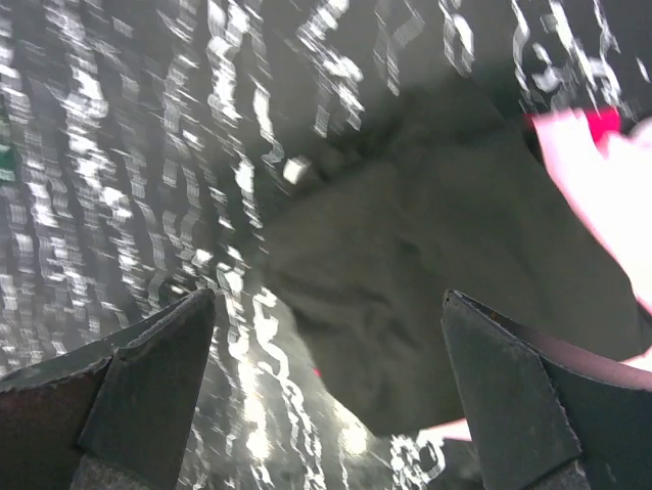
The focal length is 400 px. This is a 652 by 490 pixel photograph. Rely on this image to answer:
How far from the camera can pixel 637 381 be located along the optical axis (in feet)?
0.222

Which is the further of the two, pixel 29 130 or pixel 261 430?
pixel 29 130

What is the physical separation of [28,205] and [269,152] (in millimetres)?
378

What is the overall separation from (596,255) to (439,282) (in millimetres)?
93

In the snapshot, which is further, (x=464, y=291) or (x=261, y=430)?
(x=261, y=430)

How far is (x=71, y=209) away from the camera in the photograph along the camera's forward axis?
51.4cm

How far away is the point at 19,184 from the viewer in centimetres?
54.7

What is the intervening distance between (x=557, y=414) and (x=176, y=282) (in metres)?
0.441

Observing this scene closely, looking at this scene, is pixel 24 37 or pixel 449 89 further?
pixel 24 37

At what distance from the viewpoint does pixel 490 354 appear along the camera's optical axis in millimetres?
104

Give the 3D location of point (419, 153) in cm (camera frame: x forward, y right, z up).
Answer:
(27.9, 6.5, 6.3)

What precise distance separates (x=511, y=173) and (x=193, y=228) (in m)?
0.329

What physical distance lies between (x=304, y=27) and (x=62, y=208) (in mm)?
385

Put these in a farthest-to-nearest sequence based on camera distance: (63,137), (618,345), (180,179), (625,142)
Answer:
(63,137), (180,179), (625,142), (618,345)

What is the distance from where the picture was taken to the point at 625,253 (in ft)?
0.767

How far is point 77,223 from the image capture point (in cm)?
51.1

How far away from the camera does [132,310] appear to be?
0.486m

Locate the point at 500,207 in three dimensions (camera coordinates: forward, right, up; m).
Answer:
(0.252, 0.110, 0.024)

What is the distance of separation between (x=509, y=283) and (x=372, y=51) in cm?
23.7

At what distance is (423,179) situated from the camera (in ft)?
0.898

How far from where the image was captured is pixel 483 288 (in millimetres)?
261

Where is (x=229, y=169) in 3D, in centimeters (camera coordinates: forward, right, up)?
(42.2, -10.1, 7.9)

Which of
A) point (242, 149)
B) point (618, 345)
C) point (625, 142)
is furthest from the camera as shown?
point (242, 149)
